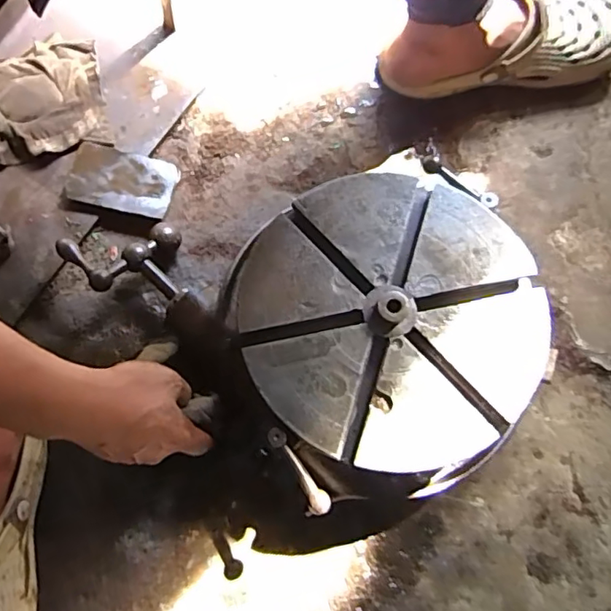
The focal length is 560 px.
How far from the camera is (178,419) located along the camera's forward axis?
0.414 metres

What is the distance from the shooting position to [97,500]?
0.531 metres

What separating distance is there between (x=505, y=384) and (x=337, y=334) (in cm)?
13.6

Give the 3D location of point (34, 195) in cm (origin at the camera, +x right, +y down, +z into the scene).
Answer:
(-29.3, -11.9, 56.7)

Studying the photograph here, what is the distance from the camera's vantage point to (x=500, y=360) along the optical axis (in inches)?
18.31

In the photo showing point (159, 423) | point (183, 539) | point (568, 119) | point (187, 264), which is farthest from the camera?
point (568, 119)

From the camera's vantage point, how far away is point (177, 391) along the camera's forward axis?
41.7cm

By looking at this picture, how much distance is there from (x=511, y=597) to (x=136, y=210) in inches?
20.85

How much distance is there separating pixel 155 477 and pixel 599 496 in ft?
1.433

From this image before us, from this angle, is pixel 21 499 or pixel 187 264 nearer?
pixel 21 499

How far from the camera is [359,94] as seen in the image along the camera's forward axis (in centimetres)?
66.4

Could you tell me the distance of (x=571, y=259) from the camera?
61.7 cm

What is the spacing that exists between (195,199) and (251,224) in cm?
6.8

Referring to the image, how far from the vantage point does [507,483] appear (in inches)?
22.80

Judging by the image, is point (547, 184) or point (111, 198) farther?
point (547, 184)

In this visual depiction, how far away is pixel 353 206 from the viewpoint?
1.591 feet

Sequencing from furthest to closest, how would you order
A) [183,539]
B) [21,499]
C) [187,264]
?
[187,264] → [183,539] → [21,499]

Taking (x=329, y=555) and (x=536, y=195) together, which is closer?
(x=329, y=555)

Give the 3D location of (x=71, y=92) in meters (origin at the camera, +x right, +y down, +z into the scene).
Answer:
(-0.264, -0.240, 0.594)

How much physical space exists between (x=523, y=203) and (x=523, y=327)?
20.7cm

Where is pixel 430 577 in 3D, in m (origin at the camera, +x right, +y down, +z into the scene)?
(0.115, 0.256, 0.549)

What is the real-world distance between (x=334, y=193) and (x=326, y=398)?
176mm

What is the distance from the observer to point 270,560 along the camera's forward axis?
534 mm
